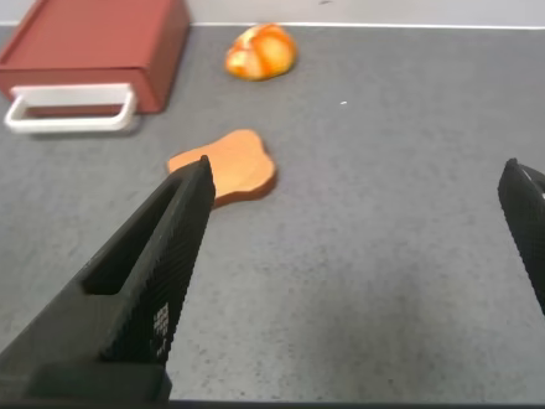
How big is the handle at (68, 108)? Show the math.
Physical size ≈ 15.7 cm
Opposite edges: (8, 110), (135, 106)
Size in pixels = √((135 − 8)² + (110 − 106)²) = 127 px
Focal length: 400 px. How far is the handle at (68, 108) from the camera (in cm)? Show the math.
Depth = focal length × physical size ÷ size in pixels = 400 × 15.7 ÷ 127 = 49.4 cm
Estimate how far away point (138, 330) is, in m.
0.07
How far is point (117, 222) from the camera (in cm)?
45.3
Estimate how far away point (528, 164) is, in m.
0.49
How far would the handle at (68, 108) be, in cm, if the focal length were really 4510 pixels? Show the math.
Depth = focal length × physical size ÷ size in pixels = 4510 × 15.7 ÷ 127 = 557.5 cm
